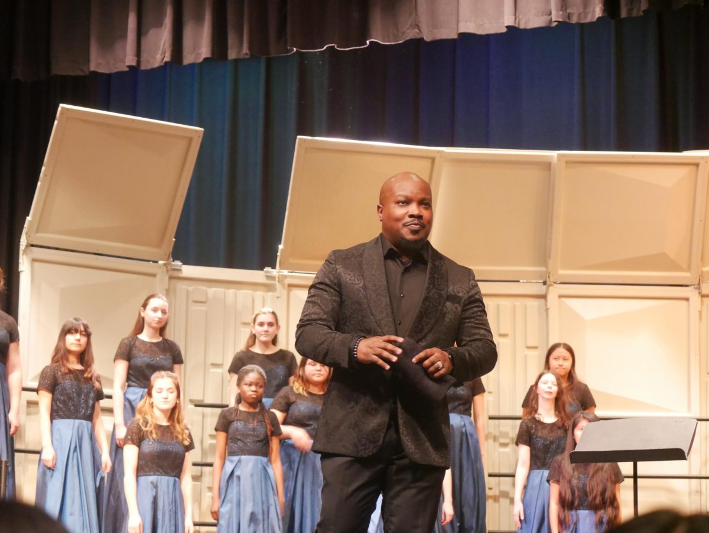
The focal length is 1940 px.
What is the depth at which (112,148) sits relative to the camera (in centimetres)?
1051

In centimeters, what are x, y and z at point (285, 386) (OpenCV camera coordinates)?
(-37, 64, 1035)

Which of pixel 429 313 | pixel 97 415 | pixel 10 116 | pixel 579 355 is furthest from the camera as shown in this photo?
pixel 10 116

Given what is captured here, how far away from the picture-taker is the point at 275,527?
931 centimetres

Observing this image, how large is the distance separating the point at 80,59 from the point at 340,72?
7.93 feet

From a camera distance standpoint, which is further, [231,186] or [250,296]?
[231,186]

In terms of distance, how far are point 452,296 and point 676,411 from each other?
23.0ft

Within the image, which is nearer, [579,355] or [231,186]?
[579,355]

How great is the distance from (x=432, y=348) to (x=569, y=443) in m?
5.27

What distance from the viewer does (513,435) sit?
37.9ft

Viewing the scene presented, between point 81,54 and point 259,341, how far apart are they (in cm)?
278

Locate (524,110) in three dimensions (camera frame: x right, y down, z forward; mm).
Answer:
(1189, -1091, 13594)

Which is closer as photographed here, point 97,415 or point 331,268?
point 331,268

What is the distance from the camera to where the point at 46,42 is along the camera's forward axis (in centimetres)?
1260

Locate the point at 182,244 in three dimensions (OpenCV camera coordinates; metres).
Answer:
(-1.23, -0.16, 13.93)

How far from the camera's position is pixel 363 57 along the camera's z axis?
1407cm

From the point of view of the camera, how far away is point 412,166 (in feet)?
37.0

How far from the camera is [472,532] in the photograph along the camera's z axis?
34.0 feet

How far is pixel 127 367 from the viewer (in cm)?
988

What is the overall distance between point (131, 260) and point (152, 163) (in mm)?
588

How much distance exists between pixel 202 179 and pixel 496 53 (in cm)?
229

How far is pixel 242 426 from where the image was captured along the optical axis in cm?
945

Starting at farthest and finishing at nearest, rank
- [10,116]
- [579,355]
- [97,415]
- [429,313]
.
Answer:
[10,116] → [579,355] → [97,415] → [429,313]
